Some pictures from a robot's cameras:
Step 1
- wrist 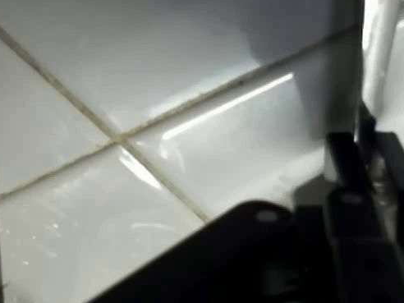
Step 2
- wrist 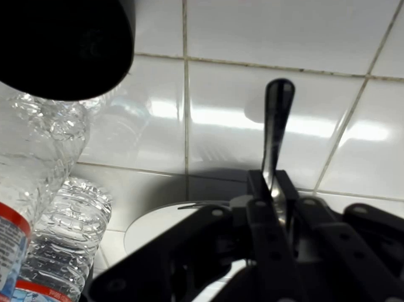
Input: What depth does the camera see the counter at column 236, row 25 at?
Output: 17.1 cm.
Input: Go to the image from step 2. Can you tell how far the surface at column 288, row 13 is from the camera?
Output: 16.2 cm.
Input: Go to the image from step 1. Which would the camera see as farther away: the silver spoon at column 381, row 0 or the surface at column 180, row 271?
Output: The silver spoon at column 381, row 0.
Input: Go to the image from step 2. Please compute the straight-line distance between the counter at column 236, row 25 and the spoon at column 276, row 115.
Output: 6.4 cm.
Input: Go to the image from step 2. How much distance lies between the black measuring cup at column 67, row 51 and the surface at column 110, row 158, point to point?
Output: 9.8 cm.
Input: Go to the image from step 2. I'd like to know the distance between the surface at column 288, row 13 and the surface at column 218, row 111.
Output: 7.7 cm.
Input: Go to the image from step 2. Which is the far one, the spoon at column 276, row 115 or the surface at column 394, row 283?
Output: The spoon at column 276, row 115.
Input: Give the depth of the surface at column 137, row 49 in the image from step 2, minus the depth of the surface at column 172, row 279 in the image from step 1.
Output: 8.6 cm.
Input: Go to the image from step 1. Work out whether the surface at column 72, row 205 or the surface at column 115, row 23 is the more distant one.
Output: The surface at column 72, row 205.
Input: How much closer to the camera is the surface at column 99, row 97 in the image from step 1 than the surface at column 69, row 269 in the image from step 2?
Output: 9.5 cm.
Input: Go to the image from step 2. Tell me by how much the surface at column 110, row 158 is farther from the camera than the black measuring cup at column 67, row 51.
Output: 6.9 cm.
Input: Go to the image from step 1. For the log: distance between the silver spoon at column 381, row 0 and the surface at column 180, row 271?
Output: 7.6 cm.
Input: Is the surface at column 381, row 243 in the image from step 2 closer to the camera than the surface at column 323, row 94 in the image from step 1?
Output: Yes.
